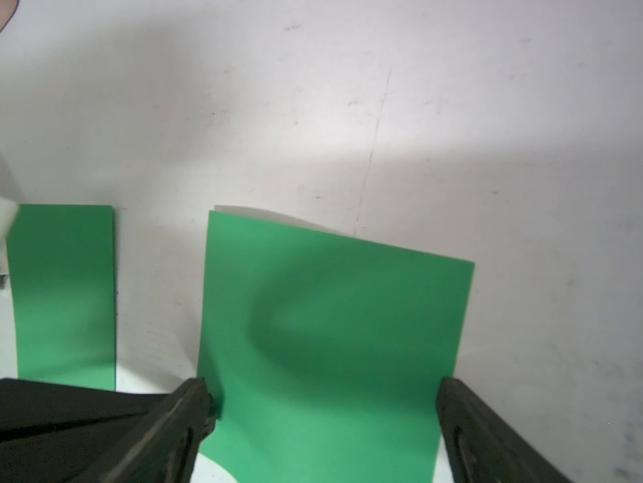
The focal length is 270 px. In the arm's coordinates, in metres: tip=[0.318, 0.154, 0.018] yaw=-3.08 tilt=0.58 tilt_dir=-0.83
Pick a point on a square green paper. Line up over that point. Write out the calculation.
Square green paper: at (334, 317)
Going straight down, the gripper lands at: (336, 369)
Gap right in the image ≈ -0.001 m
Gap up in the image ≈ 0.020 m
Image right, in the arm's axes = (cos(yaw), sin(yaw)) = (cos(-3.08), sin(-3.08)) = (-0.998, -0.062)
Image up, in the arm's axes = (-sin(yaw), cos(yaw)) = (0.062, -0.998)
Move = gap right * image right + gap up * image up = -0.001 * (-0.998, -0.062) + 0.020 * (0.062, -0.998) = (0.002, -0.020) m
Goal = tip + move = (0.318, 0.154) + (0.002, -0.020) = (0.320, 0.134) m
Length of the move = sqrt(0.002^2 + (-0.020)^2) = 0.02010 m
Lined up before moving (within 0.02 m)? 0.02010 >= 0.02, so no
